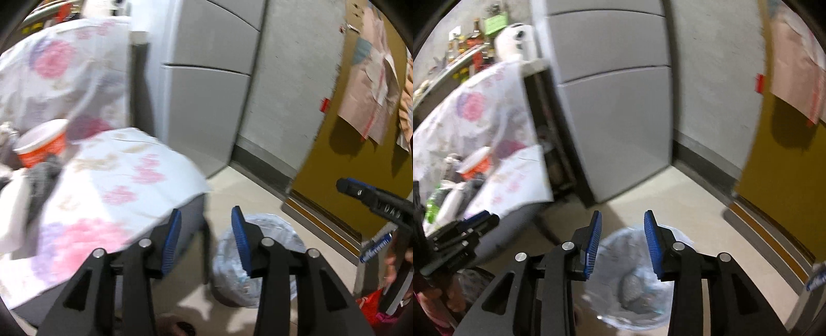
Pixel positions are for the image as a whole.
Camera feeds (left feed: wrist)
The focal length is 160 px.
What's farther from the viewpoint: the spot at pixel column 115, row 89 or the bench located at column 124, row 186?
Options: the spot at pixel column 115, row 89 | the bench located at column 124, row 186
the spot at pixel column 115, row 89

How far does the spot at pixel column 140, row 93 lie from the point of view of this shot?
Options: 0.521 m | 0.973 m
0.521 m

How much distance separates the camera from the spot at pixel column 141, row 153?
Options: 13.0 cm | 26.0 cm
26.0 cm

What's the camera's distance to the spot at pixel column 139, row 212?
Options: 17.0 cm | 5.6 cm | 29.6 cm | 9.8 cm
17.0 cm

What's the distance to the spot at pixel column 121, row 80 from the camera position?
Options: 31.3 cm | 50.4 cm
31.3 cm

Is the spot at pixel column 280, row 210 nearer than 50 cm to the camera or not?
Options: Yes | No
No

